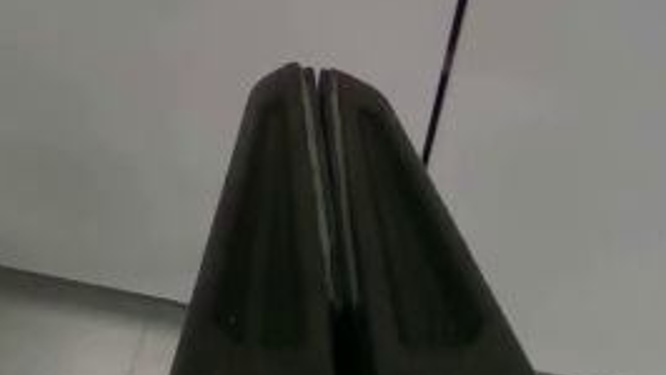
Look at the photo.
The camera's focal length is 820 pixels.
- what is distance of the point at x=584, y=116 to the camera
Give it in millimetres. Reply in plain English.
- Roughly 482 millimeters from the viewpoint.
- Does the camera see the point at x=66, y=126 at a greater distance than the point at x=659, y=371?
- No.
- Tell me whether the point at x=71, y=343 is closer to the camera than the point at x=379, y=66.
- No.
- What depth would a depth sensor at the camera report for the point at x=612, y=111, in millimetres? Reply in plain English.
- 476 millimeters or so.
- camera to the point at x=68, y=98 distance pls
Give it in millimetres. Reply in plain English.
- The camera is 513 millimeters from the point at x=68, y=98.
